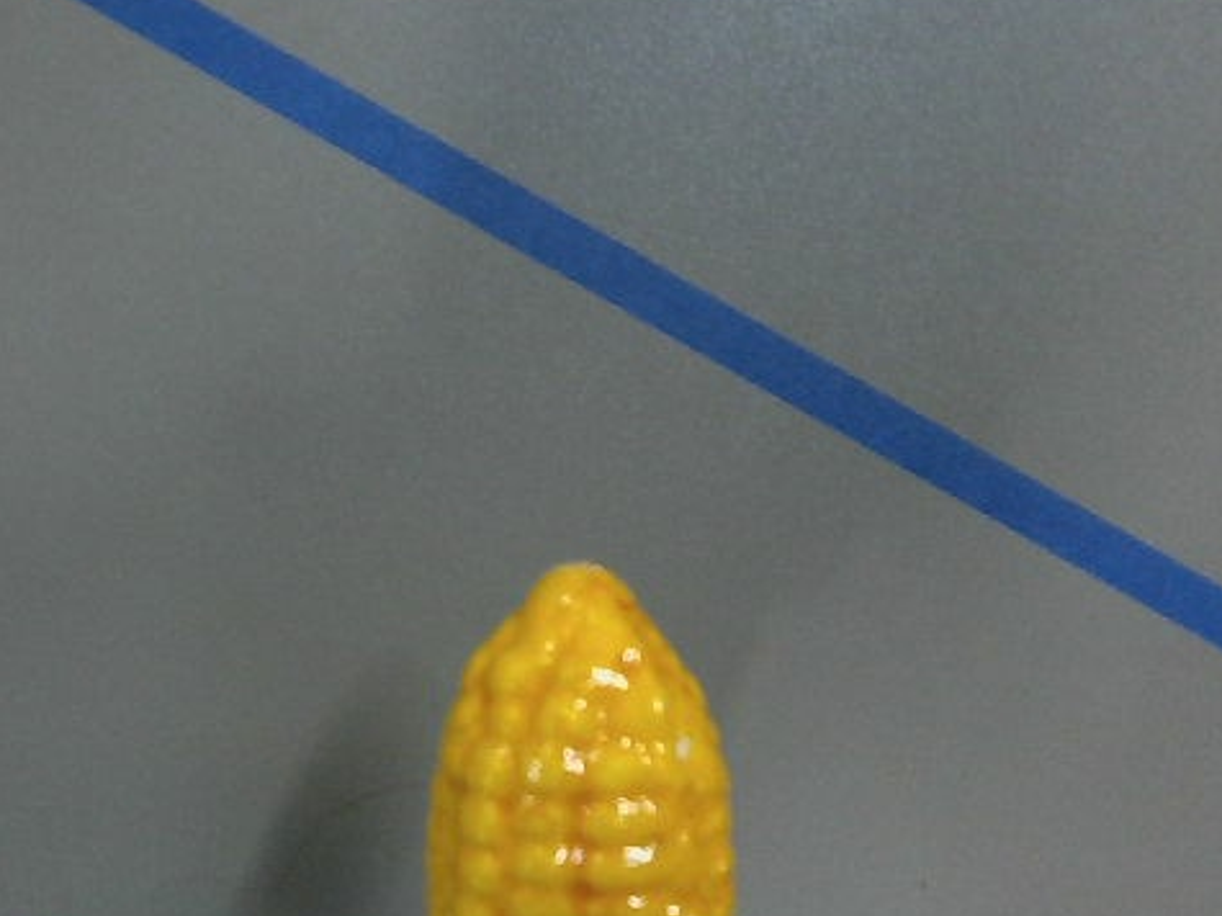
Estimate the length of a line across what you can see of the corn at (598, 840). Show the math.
True span ≈ 3.3 cm
Endpoints: (430, 840), (729, 840)
Span in pixels = 729 - 430 = 299 px
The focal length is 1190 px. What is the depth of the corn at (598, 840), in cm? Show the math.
Distance = focal length × true span / span in pixels = 1190 × 3.3 / 299 = 13.1 cm
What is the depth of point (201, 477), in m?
0.22
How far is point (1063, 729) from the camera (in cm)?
22.7
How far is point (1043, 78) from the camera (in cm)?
21.3
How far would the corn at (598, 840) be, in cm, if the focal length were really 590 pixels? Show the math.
Distance = focal length × true span / span in pixels = 590 × 3.3 / 299 = 6.5 cm
